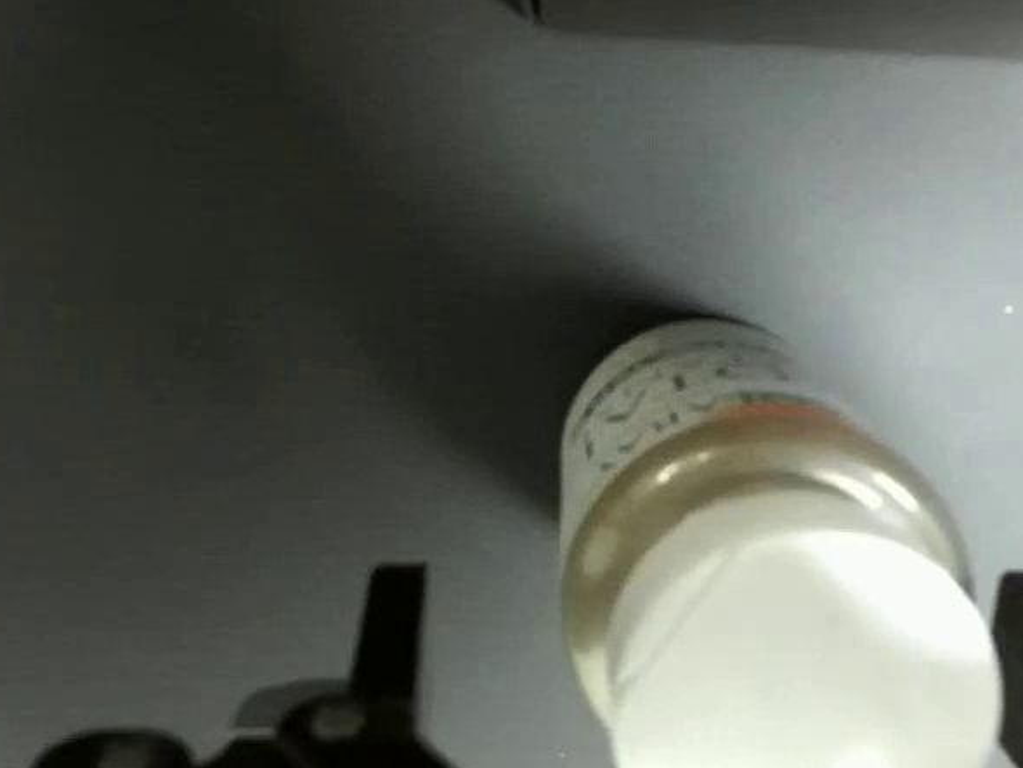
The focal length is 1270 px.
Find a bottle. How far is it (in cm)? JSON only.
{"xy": [775, 631], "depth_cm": 12.7}
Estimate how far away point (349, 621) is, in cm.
24.5
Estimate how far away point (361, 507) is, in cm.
23.8
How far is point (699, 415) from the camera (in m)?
0.16
